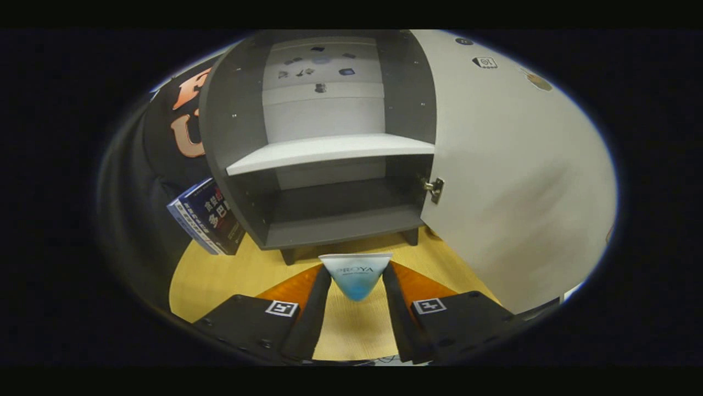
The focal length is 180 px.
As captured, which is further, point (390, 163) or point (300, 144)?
point (390, 163)

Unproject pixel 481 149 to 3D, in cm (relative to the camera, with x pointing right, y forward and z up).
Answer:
(21.8, 24.2, 11.1)

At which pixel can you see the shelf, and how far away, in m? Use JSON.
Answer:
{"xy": [330, 152], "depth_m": 0.335}

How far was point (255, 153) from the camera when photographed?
424 mm

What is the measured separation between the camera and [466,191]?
313mm

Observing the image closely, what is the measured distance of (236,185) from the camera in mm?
340

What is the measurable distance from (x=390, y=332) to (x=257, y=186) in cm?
57.5

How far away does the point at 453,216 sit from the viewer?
365 mm

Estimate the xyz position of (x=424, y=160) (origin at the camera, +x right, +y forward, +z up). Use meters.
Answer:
(0.185, 0.443, 0.135)

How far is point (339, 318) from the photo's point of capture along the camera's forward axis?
1.224ft

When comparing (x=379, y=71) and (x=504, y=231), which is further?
(x=379, y=71)

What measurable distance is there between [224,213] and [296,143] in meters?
0.42

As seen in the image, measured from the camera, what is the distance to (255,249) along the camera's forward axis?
616mm

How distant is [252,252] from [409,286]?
68.3 centimetres

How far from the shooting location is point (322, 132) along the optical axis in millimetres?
602

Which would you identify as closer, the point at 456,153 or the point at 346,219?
the point at 456,153

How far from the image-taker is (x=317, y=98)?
0.51 m

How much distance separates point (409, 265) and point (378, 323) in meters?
0.24
